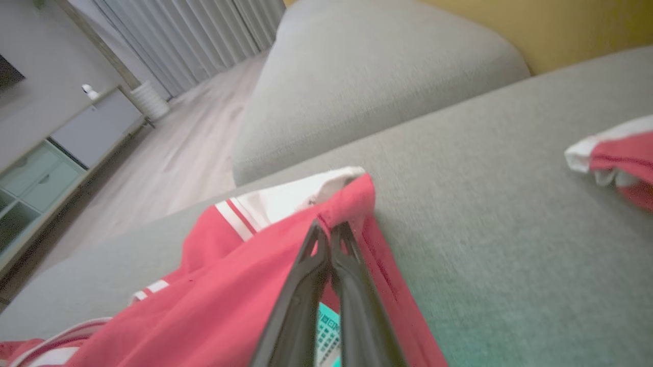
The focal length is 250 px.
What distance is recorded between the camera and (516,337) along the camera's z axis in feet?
0.365

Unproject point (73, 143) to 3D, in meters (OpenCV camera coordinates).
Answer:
(-1.885, -0.454, 1.792)

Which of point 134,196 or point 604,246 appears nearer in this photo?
point 604,246

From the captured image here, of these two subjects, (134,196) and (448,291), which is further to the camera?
(134,196)

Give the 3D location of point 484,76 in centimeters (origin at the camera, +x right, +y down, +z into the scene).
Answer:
(23.7, -19.3, 36.9)

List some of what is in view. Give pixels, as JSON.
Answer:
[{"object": "garment", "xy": [245, 291]}]

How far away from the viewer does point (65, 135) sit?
1.752 meters

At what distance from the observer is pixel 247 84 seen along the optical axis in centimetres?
226.1

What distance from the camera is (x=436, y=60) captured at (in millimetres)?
392

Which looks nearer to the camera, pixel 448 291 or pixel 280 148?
pixel 448 291

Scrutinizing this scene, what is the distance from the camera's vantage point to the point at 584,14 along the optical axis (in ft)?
0.962

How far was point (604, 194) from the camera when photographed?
0.449 feet

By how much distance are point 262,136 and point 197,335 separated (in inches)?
15.70

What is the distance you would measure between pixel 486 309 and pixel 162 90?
13.853ft

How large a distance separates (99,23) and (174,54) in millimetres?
769

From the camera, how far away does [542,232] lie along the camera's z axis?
5.38 inches

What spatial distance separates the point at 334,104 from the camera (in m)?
0.429

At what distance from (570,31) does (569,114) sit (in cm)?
24.6
